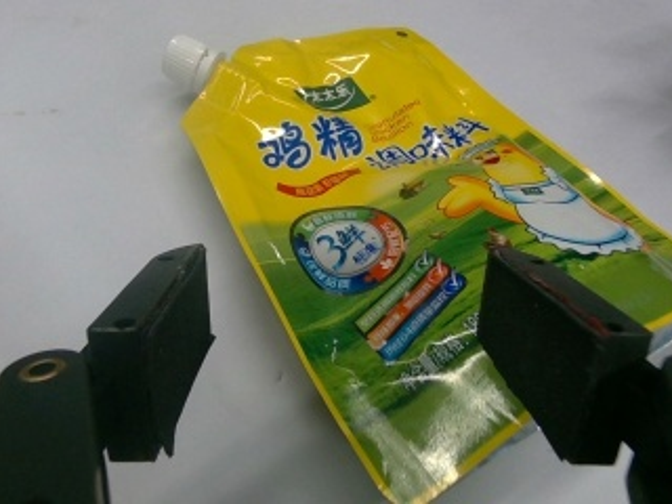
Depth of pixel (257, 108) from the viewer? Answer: Roughly 19.0cm.
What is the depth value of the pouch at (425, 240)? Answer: I'd estimate 15.4cm.
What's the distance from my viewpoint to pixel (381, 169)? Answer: Depth: 18.8cm.
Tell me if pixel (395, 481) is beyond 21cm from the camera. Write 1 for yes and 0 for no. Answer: 0
